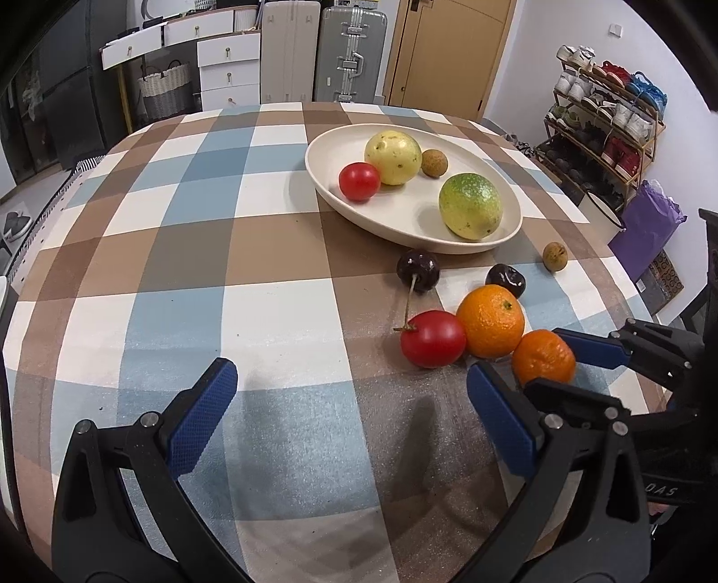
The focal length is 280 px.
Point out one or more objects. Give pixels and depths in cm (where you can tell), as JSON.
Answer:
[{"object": "tomato", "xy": [432, 339], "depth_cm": 12.2}, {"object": "shoe rack", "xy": [601, 121]}]

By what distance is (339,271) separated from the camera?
0.172m

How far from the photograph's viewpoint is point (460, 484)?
10.0cm

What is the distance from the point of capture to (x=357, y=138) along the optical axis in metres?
0.267

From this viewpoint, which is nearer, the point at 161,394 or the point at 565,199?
the point at 161,394

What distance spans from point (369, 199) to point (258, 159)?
126mm

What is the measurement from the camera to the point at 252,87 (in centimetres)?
117.1

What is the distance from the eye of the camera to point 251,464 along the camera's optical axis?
0.098 m

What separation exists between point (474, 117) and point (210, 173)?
8.262 feet

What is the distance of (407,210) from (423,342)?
0.419ft

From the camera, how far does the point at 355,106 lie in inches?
15.36

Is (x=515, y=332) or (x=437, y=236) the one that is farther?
(x=437, y=236)

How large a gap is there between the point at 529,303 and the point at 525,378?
3.19 inches

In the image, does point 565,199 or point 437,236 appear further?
point 565,199

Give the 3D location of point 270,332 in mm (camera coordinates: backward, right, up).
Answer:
(-141, -43, -28)

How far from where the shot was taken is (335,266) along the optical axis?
0.175m

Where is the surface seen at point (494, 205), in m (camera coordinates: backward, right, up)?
(-0.170, 0.100, 0.053)

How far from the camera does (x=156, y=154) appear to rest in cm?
25.3
